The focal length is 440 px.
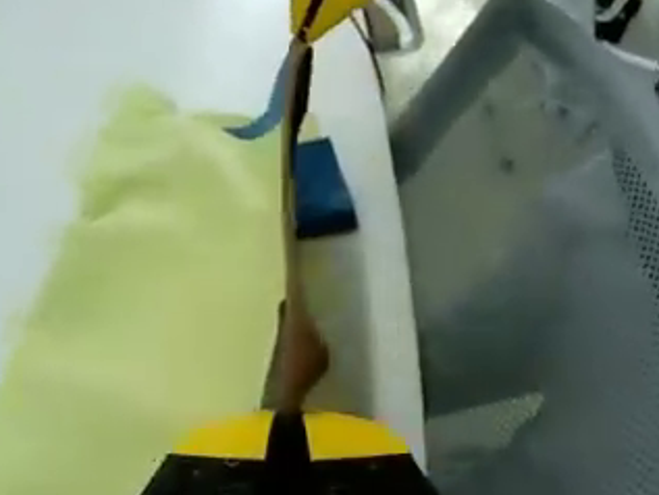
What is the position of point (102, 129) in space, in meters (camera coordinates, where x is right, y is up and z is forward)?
(-0.197, 0.100, 0.338)

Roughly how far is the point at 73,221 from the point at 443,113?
296 mm

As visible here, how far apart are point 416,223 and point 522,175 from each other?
0.09 meters

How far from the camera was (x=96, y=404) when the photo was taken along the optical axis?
0.691ft

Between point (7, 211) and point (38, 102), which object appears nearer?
point (7, 211)

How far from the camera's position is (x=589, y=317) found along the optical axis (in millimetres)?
200

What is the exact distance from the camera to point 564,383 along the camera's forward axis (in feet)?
0.65

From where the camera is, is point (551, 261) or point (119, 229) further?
point (119, 229)

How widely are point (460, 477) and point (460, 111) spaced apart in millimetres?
259

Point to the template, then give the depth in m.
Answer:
(325,188), 0.314 m

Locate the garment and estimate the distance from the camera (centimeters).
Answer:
(154, 317), 24.7 centimeters

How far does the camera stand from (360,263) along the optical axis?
0.941 feet

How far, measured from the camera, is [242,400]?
22.5cm

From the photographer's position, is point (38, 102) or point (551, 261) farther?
point (38, 102)

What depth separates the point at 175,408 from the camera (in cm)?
21.8

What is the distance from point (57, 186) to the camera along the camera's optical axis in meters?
0.30

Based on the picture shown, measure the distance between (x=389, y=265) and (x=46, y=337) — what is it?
8.84 inches

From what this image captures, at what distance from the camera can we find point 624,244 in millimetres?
193

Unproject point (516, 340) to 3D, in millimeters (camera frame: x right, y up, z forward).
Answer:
(106, -54, 232)
